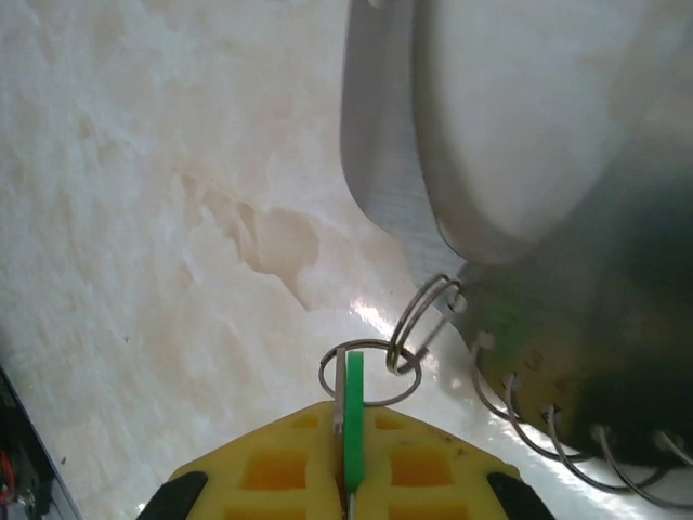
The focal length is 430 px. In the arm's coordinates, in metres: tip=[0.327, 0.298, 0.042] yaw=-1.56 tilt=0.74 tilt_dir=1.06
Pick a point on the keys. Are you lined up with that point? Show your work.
Keys: pixel (354, 390)
Going straight down, the gripper lands at: (414, 385)
Offset right in the image ≈ 0.017 m (measured parallel to the ground, though from here the point appears left of the landing spot)
Offset up in the image ≈ 0.019 m
Image right, in the arm's axes = (cos(yaw), sin(yaw)) = (cos(-1.56), sin(-1.56)) = (0.011, -1.000)
Image up, in the arm's axes = (-sin(yaw), cos(yaw)) = (1.000, 0.011)
Move = offset right × image right + offset up × image up = 0.017 × (0.011, -1.000) + 0.019 × (1.000, 0.011) = (0.019, -0.017) m
Target = tip + move = (0.327, 0.298) + (0.019, -0.017) = (0.346, 0.281) m
Distance to move = √(0.019² + (-0.017)²) = 0.025 m
Lined up (within 0.02 m)? 0.025 ≥ 0.02, so no
